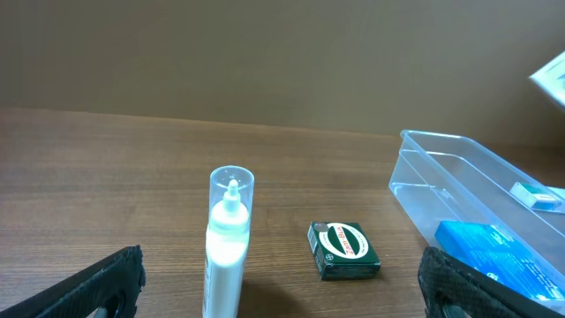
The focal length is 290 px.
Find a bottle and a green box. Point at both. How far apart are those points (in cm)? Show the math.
Bottle: pixel (222, 260), depth ≈ 17.9 cm
Green box: pixel (346, 257), depth ≈ 30.1 cm
Gap in the image plane ≈ 11.2 cm
Depth gap = 30.1 - 17.9 = 12.2 cm
Straight-line distance = √(gap in the image plane² + depth gap²) = √(11.2² + 12.2²) = 16.6 cm
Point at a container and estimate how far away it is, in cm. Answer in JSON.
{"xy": [454, 180], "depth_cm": 32.9}
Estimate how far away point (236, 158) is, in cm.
49.1
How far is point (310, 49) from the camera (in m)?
0.566
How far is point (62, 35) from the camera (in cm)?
48.5
